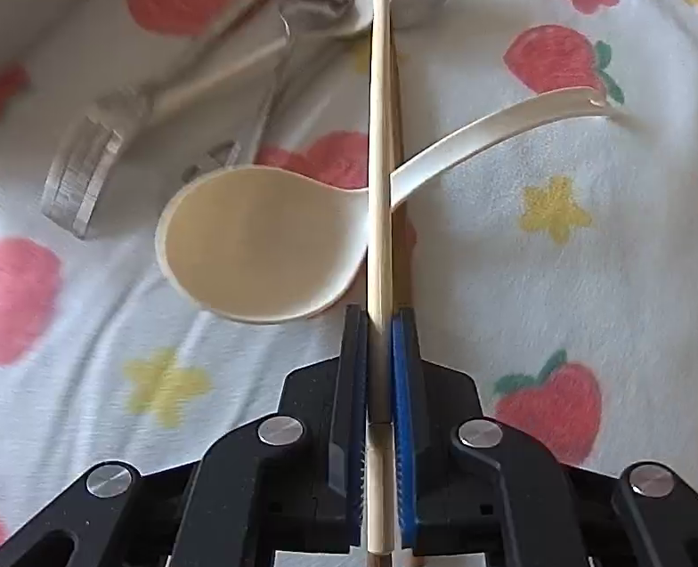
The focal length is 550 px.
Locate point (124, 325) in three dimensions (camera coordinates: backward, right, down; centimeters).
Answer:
(-16.8, -7.3, 1.6)

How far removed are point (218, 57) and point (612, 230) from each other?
16.9 cm

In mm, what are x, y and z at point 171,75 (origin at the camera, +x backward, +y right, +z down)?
(-206, -74, -83)

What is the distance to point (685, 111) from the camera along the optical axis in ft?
0.643

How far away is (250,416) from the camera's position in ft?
0.518

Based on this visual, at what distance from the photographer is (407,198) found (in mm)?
168

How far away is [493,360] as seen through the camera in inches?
6.39

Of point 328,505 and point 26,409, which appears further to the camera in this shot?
point 26,409

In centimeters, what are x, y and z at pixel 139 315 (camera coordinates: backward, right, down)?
(-16.9, -6.8, 1.2)

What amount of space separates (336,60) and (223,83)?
0.047 m

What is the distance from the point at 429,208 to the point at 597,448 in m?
0.096

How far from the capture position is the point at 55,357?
16.4cm

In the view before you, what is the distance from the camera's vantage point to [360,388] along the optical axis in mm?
97

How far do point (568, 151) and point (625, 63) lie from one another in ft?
0.211

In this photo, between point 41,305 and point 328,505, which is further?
point 41,305

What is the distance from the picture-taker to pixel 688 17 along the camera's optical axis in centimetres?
21.9

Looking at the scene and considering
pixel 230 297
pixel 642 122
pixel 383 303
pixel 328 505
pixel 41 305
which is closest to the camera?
pixel 328 505

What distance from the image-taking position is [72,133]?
17.8cm

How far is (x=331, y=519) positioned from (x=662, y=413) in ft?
0.425

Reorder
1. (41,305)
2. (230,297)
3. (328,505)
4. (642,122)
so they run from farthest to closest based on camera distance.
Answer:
(642,122)
(41,305)
(230,297)
(328,505)

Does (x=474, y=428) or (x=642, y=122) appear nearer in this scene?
(x=474, y=428)

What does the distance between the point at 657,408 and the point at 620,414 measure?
0.56 inches

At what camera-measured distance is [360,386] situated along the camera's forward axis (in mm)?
98
